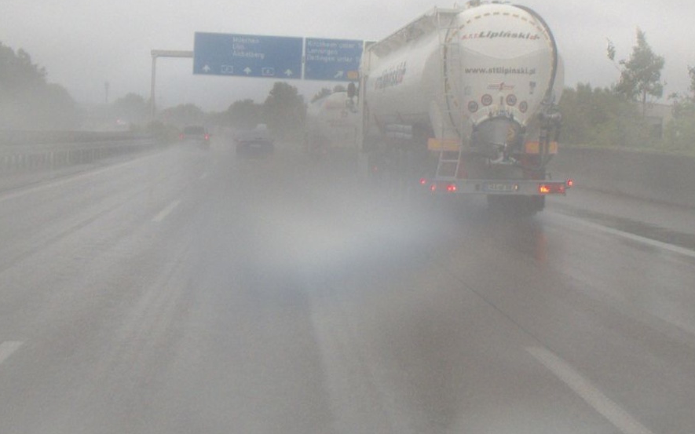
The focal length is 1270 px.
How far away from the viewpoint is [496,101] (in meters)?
21.0

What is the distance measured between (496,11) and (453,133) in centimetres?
208

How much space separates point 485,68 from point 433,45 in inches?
38.3

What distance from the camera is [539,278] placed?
2175 centimetres

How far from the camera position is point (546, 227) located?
2140 centimetres

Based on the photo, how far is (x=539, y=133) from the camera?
21.5m

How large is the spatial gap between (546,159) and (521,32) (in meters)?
2.16

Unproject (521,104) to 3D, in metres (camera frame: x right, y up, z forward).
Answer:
(2.88, 1.77, 21.05)

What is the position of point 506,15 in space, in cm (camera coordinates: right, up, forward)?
(265, 321, 2112)

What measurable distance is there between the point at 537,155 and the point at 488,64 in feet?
5.74

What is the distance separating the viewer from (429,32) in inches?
975

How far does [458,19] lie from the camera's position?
833 inches

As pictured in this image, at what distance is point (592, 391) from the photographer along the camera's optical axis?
7748mm

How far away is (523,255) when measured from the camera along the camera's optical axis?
2153cm

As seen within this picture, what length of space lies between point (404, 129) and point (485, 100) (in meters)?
5.28

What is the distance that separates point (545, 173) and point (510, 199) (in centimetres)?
91

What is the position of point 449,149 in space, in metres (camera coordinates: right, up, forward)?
(1.73, 1.09, 21.54)

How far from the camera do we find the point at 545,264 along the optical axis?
21636 millimetres
